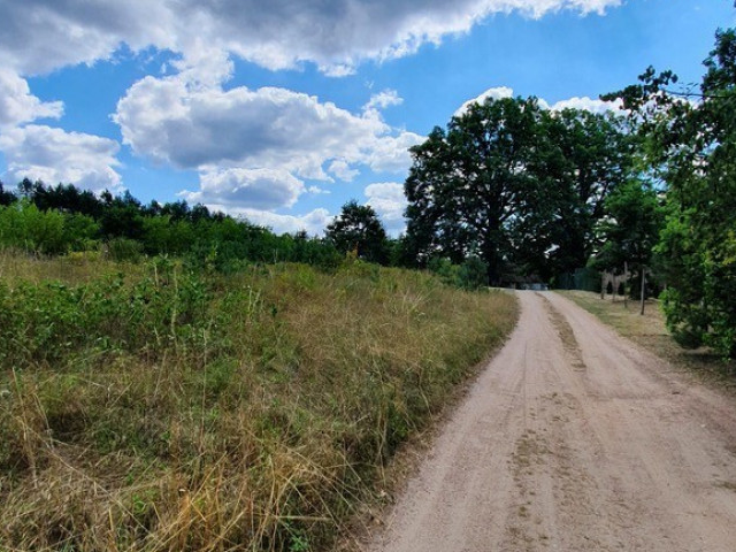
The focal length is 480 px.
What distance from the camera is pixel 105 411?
3812 millimetres

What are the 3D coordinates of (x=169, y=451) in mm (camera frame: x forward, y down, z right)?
(3430, 1262, -1426)

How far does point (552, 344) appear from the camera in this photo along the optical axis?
11445 mm

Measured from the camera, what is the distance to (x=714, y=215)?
6.55 meters

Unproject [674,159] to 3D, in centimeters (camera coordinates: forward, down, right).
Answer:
(621, -153, 402)

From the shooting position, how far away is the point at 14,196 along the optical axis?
55531 mm

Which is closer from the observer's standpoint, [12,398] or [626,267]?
[12,398]

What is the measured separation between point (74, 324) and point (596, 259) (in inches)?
1123

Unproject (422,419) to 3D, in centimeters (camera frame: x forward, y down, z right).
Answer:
(544, 164, 63)

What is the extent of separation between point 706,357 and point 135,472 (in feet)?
36.0

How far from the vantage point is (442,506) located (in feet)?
12.0

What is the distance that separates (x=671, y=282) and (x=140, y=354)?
1040 cm

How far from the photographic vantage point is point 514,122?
147 ft

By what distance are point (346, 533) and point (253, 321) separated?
391cm

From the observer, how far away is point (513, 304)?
21668mm

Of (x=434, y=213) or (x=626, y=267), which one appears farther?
(x=434, y=213)

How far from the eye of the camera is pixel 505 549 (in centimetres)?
313

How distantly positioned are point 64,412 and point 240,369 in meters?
1.67

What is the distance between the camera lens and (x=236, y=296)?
744 centimetres

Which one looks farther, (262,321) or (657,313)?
(657,313)

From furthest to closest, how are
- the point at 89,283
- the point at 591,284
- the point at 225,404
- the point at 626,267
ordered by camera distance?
the point at 591,284 → the point at 626,267 → the point at 89,283 → the point at 225,404

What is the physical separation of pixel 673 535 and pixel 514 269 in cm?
5262

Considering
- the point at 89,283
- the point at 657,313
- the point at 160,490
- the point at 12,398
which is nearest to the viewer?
the point at 160,490
